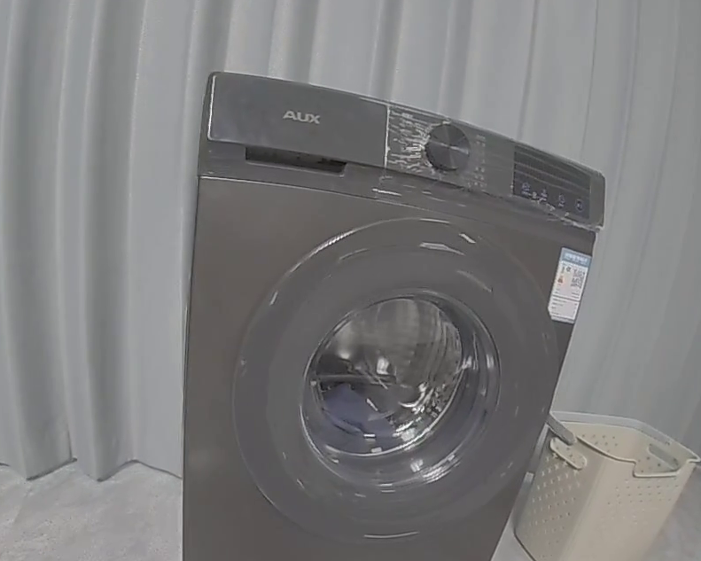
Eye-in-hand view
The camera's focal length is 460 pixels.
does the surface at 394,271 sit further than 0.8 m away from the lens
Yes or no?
no

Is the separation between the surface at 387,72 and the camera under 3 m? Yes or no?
yes

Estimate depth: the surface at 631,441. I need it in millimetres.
1161 mm

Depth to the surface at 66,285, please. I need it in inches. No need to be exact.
37 in

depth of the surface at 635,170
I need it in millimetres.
1426 mm

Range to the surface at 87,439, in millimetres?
973 mm

